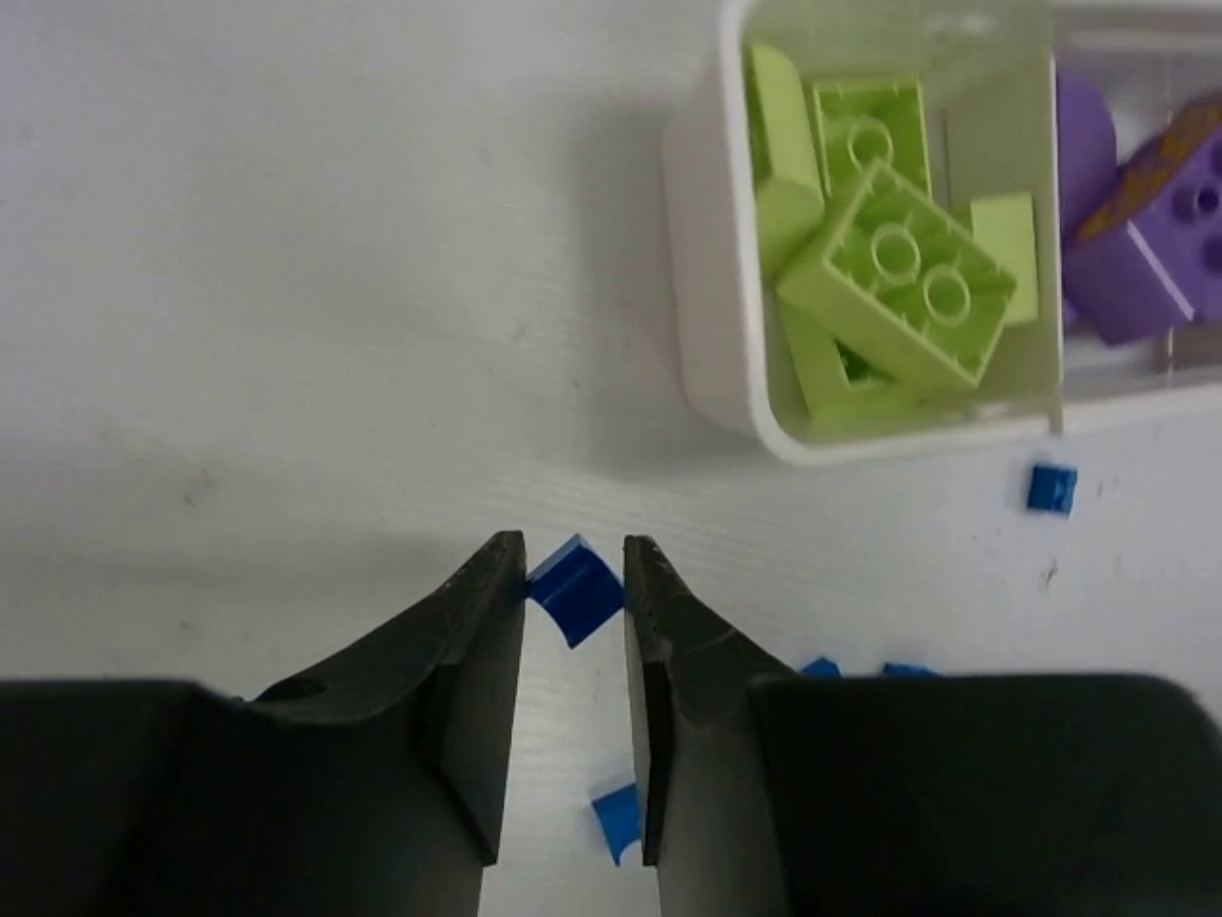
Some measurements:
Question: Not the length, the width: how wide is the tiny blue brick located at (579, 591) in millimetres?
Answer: It's about 16 millimetres across.

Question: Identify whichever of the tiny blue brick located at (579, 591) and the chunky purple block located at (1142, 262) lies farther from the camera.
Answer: The more distant is the chunky purple block.

